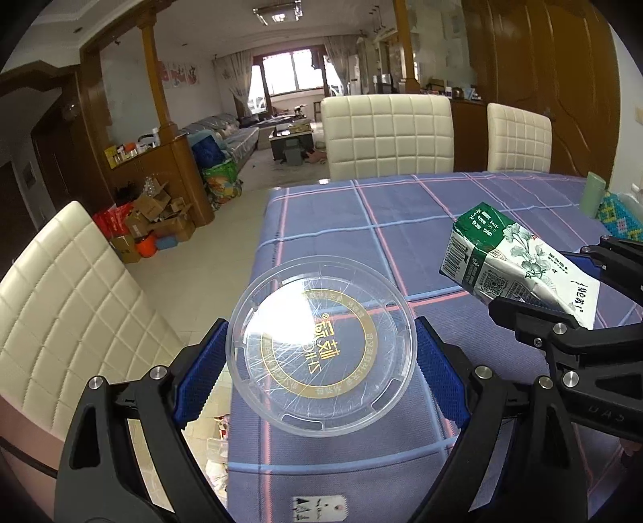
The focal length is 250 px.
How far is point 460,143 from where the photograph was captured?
1709 millimetres

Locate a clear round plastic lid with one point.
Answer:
(322, 346)

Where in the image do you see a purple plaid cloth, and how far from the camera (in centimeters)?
(402,217), 41.2 centimeters

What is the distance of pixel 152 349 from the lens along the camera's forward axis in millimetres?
439

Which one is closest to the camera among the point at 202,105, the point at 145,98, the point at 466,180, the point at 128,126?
the point at 466,180

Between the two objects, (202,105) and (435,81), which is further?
(202,105)

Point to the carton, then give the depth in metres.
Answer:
(519, 266), 0.099 metres

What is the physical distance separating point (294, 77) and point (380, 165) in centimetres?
552.2

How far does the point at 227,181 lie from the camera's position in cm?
236.8

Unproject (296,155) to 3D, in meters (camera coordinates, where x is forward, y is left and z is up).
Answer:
(2.981, 0.305, 1.312)

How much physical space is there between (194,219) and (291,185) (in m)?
1.059

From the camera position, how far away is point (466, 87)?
1.601 metres

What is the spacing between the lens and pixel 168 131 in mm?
1595

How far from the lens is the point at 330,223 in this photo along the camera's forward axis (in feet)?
1.392

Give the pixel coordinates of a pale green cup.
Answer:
(593, 195)

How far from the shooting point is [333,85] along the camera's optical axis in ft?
15.304

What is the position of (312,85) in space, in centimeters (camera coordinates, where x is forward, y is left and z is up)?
(469.4, 17.8, 396.5)

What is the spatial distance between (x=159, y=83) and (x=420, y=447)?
2.440 meters

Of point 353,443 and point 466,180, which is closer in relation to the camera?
point 353,443

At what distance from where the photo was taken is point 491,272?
0.359 ft

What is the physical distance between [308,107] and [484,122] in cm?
452.2
